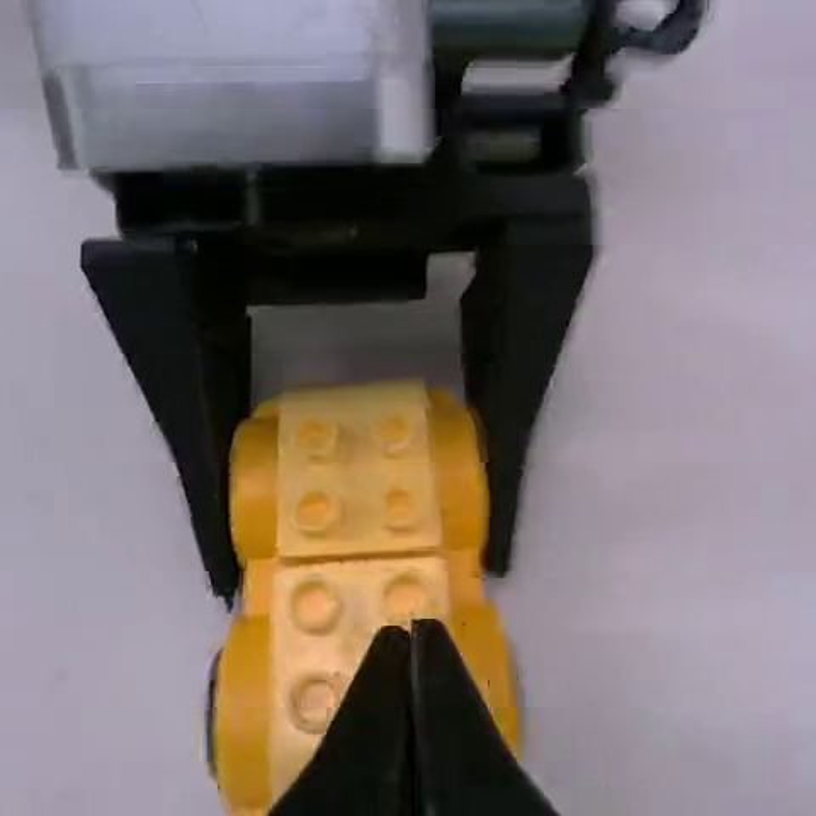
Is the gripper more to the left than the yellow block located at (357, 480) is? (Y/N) N
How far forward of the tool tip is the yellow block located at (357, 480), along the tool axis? 0.05 m
